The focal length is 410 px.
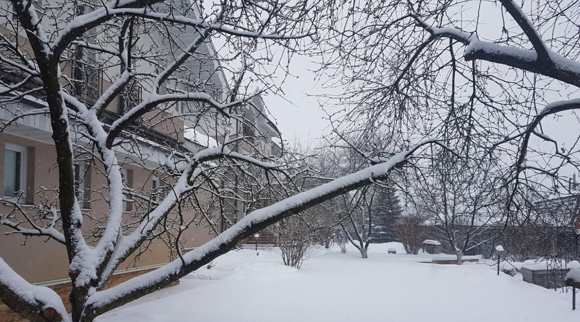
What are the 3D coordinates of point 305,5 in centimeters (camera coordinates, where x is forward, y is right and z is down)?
(491, 18, -187)

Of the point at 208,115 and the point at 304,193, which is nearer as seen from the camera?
the point at 304,193

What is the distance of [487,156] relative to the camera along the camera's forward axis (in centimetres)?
702

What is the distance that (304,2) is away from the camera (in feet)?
16.3

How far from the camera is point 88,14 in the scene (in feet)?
14.1

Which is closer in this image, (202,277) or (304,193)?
(304,193)

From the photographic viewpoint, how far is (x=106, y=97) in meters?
5.43

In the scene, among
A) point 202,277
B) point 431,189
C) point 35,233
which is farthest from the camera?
point 202,277

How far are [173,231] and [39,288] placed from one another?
386 inches

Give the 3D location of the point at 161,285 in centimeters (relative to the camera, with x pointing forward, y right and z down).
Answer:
(433, -136, 132)

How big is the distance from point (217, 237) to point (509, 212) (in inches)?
205

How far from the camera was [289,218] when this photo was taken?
1545 cm

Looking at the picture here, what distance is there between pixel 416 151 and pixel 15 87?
5650 millimetres

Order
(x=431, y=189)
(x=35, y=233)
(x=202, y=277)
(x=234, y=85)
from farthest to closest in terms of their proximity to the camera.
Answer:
(x=202, y=277) → (x=431, y=189) → (x=234, y=85) → (x=35, y=233)

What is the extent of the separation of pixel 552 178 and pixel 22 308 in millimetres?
7161

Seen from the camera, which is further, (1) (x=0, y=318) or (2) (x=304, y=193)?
(1) (x=0, y=318)

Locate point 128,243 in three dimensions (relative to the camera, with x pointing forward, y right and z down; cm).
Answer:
(472, -187, 95)

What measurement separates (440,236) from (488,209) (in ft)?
72.8

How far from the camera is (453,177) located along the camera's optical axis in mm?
7320

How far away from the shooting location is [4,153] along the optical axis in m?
7.61

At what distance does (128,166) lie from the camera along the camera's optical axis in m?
11.5

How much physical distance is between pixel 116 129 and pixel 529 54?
525cm

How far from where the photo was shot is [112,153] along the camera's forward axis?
5047mm
